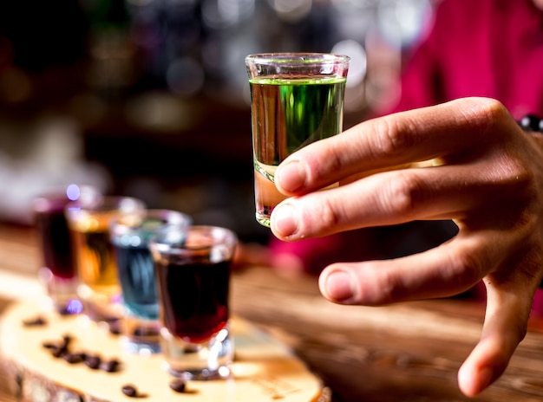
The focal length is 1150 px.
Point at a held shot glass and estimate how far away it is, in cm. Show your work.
Pixel: (291, 112)
Edges: (257, 219), (310, 53)
Apparent span = √((310 - 257)² + (219 - 53)²) = 174 px
Actual span ≈ 6.9 cm
Depth = focal length × actual span / apparent span = 1150 × 6.9 / 174 = 45.6 cm
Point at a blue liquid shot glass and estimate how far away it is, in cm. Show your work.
Pixel: (140, 277)
Edges: (138, 353), (147, 210)
Apparent span = √((147 - 138)² + (353 - 210)²) = 143 px
Actual span ≈ 7.4 cm
Depth = focal length × actual span / apparent span = 1150 × 7.4 / 143 = 59.5 cm
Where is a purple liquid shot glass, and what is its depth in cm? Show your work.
Pixel: (58, 247)
Edges: (56, 190), (60, 313)
Apparent span = √((60 - 56)² + (313 - 190)²) = 123 px
Actual span ≈ 7.2 cm
Depth = focal length × actual span / apparent span = 1150 × 7.2 / 123 = 67.3 cm
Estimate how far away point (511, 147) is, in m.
0.434
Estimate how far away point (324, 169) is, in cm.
42.3
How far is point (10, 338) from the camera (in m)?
0.601
